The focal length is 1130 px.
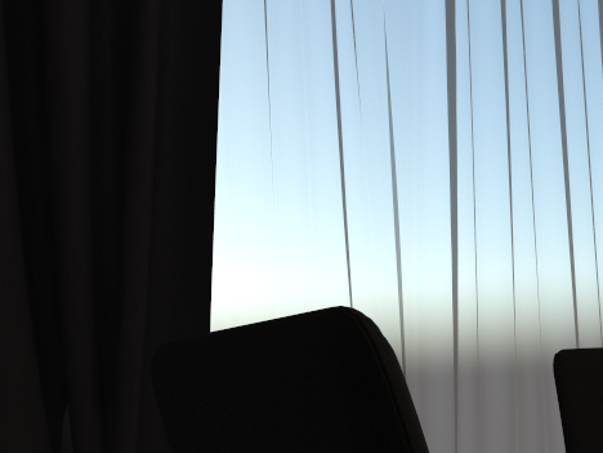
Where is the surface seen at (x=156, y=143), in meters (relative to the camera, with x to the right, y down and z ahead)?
(-0.35, -0.21, 3.04)

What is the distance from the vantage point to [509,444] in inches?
139

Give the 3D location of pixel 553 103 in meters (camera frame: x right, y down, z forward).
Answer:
(0.84, -0.42, 3.80)

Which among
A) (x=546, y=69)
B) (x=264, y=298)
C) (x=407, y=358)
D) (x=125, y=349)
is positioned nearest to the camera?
(x=125, y=349)

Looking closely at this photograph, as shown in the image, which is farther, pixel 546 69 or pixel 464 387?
pixel 546 69

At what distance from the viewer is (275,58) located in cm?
342

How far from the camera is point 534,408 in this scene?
362cm

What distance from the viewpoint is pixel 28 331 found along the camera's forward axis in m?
2.81

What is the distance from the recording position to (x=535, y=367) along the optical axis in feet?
11.9

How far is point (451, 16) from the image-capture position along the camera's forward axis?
3.62 m

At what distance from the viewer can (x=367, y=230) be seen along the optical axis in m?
3.41

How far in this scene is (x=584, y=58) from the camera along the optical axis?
3.97 metres

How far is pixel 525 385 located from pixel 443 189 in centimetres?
70

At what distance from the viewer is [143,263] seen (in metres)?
2.90

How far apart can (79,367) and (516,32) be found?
185cm

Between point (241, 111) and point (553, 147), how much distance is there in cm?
111

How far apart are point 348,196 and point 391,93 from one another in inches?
14.2

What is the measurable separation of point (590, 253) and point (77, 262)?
1778 mm

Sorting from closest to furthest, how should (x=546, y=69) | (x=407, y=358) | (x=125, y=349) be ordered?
(x=125, y=349) < (x=407, y=358) < (x=546, y=69)

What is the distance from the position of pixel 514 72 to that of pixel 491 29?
17 centimetres

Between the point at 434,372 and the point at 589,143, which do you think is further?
the point at 589,143

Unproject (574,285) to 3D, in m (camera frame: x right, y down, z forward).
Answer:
(0.90, 0.20, 3.72)
